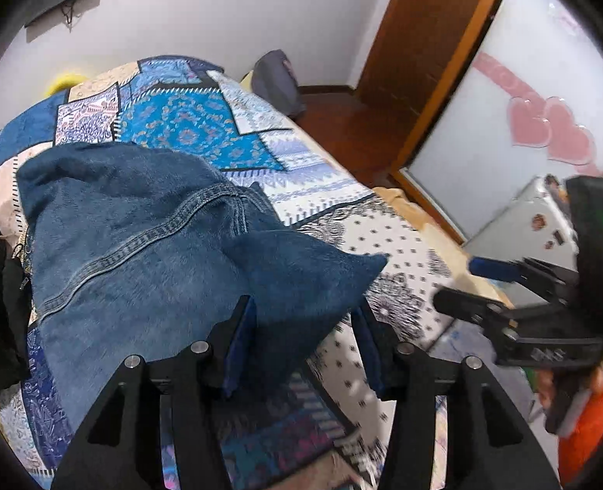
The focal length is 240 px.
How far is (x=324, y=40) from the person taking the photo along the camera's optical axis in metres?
1.24

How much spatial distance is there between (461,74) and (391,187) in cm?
69.9

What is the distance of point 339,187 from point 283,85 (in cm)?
116.1

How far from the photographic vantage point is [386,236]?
29.7 cm

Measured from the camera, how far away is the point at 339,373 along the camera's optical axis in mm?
190

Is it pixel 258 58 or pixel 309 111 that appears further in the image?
pixel 309 111

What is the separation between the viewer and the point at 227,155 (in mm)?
353

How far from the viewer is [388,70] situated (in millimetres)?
1411

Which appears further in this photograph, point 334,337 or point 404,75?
point 404,75

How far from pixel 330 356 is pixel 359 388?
0.04 meters

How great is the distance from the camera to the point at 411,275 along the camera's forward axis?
0.26m

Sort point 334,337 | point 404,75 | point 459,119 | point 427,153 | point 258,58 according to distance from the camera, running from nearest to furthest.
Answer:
1. point 334,337
2. point 459,119
3. point 427,153
4. point 258,58
5. point 404,75

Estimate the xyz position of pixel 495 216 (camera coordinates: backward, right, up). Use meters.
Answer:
(-0.838, 0.898, 0.129)

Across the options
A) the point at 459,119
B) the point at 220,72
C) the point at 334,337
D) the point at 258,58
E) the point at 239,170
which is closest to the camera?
the point at 334,337

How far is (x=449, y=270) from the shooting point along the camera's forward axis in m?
0.28

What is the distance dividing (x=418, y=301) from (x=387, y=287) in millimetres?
41

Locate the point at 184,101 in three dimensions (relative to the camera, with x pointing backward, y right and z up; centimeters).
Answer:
(-34.8, -22.0, 26.6)

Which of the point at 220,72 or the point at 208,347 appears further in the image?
the point at 220,72

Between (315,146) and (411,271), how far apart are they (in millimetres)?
325

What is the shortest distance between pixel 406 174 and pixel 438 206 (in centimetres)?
23.6

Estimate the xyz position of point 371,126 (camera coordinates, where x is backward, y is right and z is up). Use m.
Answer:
(-1.531, 0.503, 0.858)

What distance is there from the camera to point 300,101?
1.27 meters

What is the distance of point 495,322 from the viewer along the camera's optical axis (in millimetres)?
101
